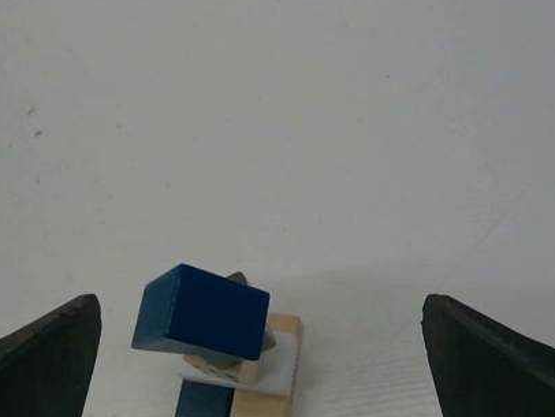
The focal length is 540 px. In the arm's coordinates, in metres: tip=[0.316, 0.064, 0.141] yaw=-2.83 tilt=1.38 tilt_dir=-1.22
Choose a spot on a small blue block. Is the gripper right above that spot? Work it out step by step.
Small blue block: at (205, 405)
Where the gripper would land: (330, 403)
Offset right in the picture ≈ -0.063 m
Offset up in the picture ≈ -0.001 m
Picture right, in the arm's axes = (cos(yaw), sin(yaw)) = (cos(-2.83), sin(-2.83)) = (-0.952, -0.307)
Picture up, in the arm's axes = (-sin(yaw), cos(yaw)) = (0.307, -0.952)
Move = offset right * picture right + offset up * picture up = -0.063 * (-0.952, -0.307) + (-0.001) * (0.307, -0.952) = (0.060, 0.020) m
Goal = tip + move = (0.316, 0.064) + (0.060, 0.020) = (0.376, 0.084) m
Distance to move = sqrt(0.060^2 + 0.020^2) = 0.063 m
Lined up (within 0.02 m)? 0.063 >= 0.02, so no
